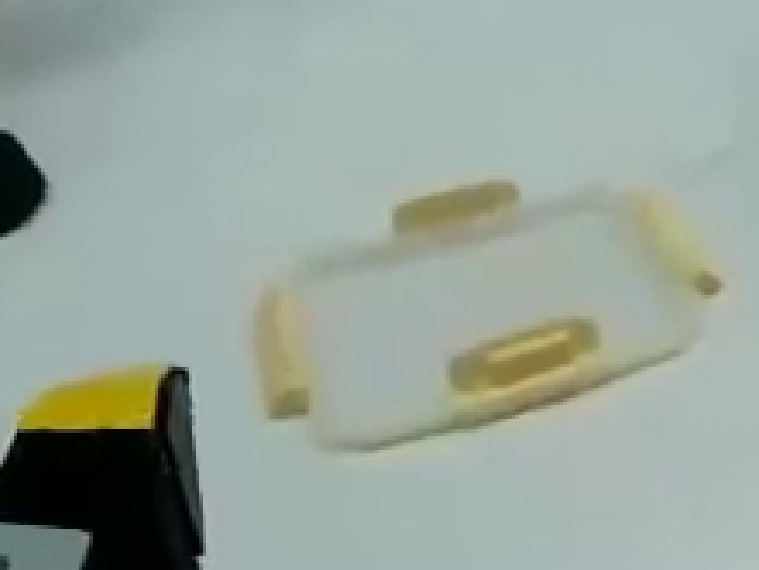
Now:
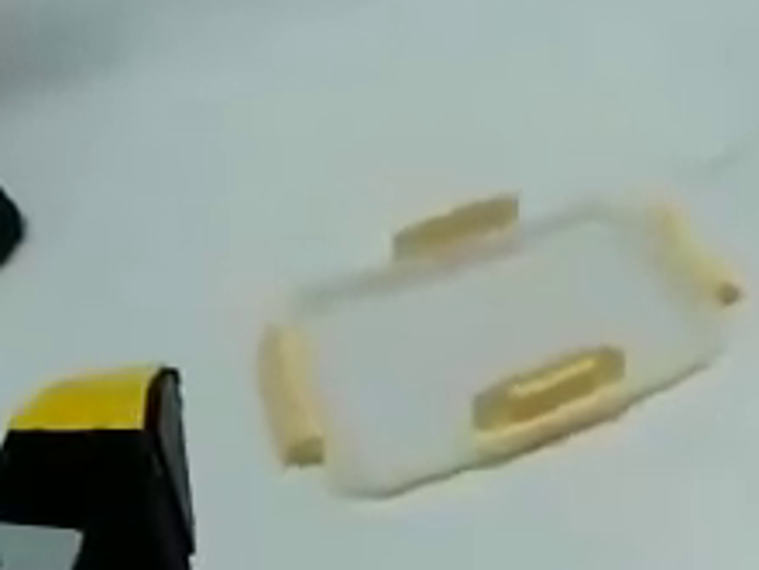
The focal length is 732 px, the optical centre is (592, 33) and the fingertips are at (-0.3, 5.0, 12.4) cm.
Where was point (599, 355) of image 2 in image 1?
[572, 326]
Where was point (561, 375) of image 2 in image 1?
[536, 344]
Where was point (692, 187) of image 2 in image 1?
[685, 180]
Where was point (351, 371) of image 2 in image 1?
[343, 335]
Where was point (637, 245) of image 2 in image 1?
[626, 234]
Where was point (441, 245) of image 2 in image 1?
[437, 223]
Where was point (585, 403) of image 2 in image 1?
[563, 373]
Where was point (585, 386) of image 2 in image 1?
[561, 356]
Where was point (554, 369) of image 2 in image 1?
[529, 336]
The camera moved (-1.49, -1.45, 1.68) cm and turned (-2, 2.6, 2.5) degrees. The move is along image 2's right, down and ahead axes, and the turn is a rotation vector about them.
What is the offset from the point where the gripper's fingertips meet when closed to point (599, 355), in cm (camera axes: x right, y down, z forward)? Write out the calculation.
Same point in image 1: (572, 326)
Lens distortion: too large to triangulate
Depth by eye ~ 25.0 cm
Right of the camera ~ 0.3 cm
Down from the camera ~ 11.8 cm
Offset = (right, down, depth) - fingertips = (0.3, 11.8, 25.0) - (-0.3, 5.0, 12.4) = (0.6, 6.8, 12.6) cm
Between the fingers? no
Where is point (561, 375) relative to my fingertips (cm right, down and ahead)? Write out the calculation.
Same point in image 1: (536, 344)
Lens distortion: too large to triangulate
Depth by eye ~ 24.2 cm
Right of the camera ~ -1.1 cm
Down from the camera ~ 12.3 cm
Offset = (right, down, depth) - fingertips = (-1.1, 12.3, 24.2) - (-0.3, 5.0, 12.4) = (-0.8, 7.3, 11.8) cm
Between the fingers? no
